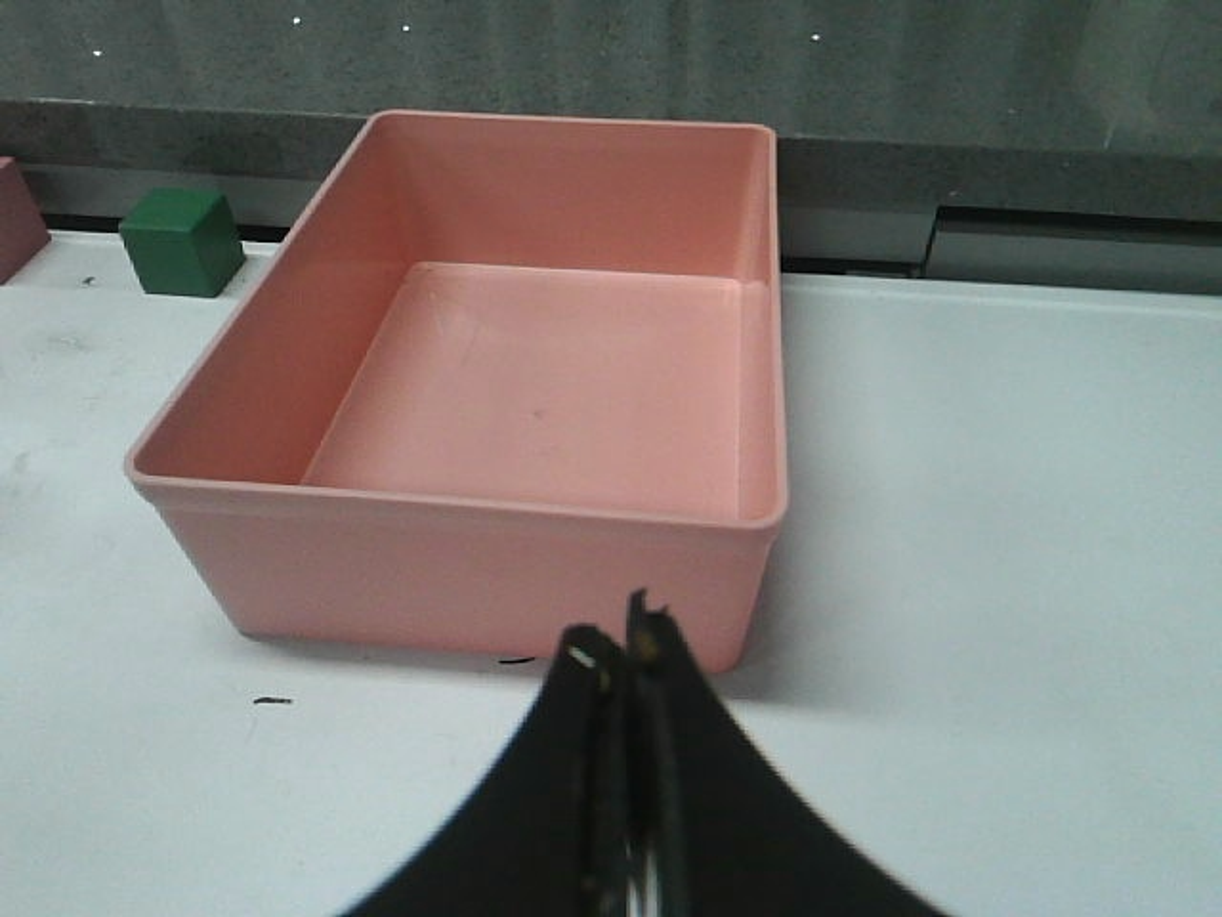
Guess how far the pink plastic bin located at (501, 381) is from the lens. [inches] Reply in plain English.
The range from the camera to the pink plastic bin located at (501, 381) is 21.0 inches.

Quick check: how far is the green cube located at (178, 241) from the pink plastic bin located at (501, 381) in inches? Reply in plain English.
The green cube located at (178, 241) and the pink plastic bin located at (501, 381) sit about 8.8 inches from each other.

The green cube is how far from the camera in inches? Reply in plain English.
Along the camera's viewing axis, the green cube is 22.7 inches out.

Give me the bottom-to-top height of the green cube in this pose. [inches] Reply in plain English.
As it sits, the green cube is 2.0 inches tall.

